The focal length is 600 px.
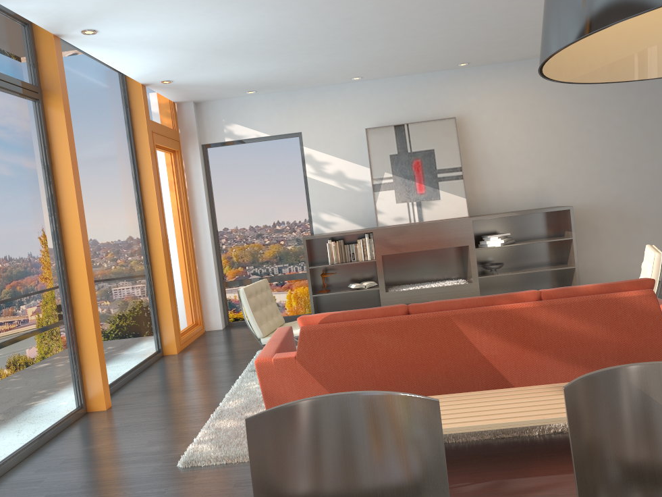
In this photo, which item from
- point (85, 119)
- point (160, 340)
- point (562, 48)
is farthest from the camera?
point (160, 340)

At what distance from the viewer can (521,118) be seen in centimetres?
804

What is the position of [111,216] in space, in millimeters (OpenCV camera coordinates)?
(-2232, -326, 6083)

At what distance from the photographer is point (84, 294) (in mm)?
5010

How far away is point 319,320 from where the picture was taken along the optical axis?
3521 mm

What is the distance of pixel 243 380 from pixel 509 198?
4617mm

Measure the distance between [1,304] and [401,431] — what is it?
11.7ft

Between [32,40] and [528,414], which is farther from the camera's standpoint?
[32,40]

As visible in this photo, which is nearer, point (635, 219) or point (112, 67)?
point (112, 67)

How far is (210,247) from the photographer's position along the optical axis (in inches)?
324

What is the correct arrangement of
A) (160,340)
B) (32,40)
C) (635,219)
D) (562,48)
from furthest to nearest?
1. (635,219)
2. (160,340)
3. (32,40)
4. (562,48)

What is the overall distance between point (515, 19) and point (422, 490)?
5.65 m

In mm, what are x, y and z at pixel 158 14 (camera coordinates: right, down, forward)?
(-1360, -1848, 4717)

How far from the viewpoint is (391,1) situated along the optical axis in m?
5.04

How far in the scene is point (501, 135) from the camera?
8.07 metres

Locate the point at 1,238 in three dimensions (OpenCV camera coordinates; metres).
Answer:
(-2.31, -0.07, 4.19)

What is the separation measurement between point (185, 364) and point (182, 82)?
324cm

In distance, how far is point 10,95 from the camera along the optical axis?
14.8 feet

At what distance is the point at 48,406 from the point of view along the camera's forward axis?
4.55 meters

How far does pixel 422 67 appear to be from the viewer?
7.72 m

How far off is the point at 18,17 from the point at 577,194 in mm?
6786

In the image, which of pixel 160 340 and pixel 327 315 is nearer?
pixel 327 315

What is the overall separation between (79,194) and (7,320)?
129cm
